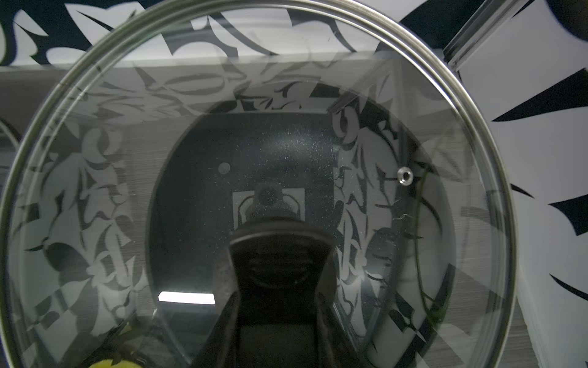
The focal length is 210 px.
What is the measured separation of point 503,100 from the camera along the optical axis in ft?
1.093

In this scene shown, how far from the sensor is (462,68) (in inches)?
15.45

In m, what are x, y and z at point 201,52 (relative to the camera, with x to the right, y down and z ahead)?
(-0.160, -0.243, 0.403)

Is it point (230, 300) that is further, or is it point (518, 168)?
point (518, 168)

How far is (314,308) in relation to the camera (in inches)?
3.09

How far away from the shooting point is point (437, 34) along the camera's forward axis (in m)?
0.364

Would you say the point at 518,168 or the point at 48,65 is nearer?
the point at 518,168

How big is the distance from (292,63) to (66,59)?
1.342 feet

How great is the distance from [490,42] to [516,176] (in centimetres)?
21.2

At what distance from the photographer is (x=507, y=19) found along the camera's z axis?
319 mm

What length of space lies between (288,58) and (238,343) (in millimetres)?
448

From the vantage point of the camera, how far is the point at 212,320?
0.287 m

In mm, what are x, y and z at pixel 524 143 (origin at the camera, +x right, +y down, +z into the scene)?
(367, -59, 311)

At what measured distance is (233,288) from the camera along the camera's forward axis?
0.092m

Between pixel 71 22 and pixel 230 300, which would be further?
pixel 71 22

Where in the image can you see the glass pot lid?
(126,190)

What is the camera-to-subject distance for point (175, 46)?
0.384 metres

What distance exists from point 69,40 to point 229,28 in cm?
26.4
